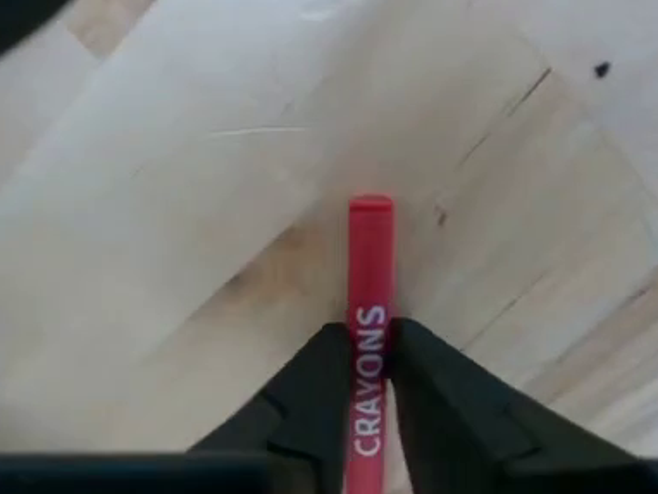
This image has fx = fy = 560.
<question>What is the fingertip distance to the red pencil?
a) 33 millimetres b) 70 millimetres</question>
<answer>a)</answer>
